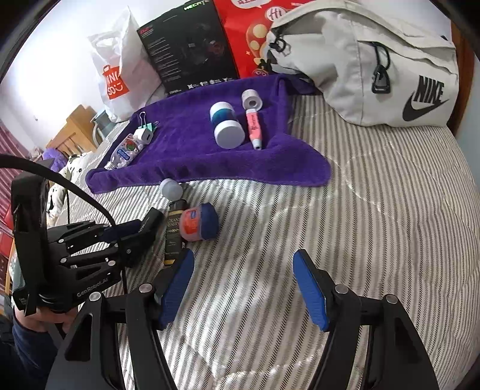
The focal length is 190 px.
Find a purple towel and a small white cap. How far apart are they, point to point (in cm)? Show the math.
Purple towel: at (182, 152), depth ≈ 25.4 cm
Small white cap: at (229, 133), depth ≈ 21.0 cm
Offset in the image plane ≈ 7.3 cm
Depth offset = 25.4 - 21.0 = 4.4 cm
Straight-line distance = √(offset in the image plane² + depth offset²) = √(7.3² + 4.4²) = 8.5 cm
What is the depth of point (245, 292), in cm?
14.2
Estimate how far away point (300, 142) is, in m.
0.163
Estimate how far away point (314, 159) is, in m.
0.168
